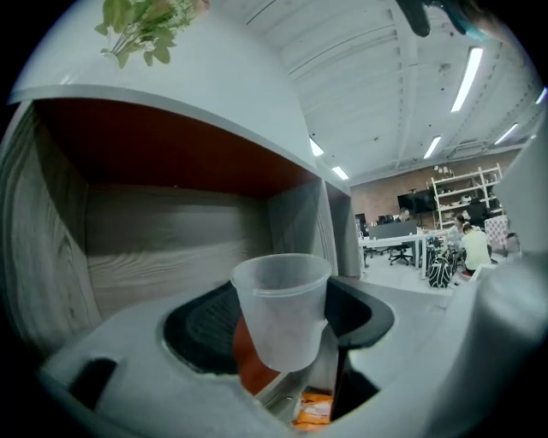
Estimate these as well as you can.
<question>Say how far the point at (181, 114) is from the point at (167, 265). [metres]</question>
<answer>about 0.16 m</answer>
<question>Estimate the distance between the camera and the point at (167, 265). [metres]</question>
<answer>about 0.13 m</answer>
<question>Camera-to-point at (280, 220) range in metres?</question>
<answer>about 0.26 m</answer>
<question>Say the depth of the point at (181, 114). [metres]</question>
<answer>about 0.06 m</answer>
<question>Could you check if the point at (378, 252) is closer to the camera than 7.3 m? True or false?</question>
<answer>true</answer>
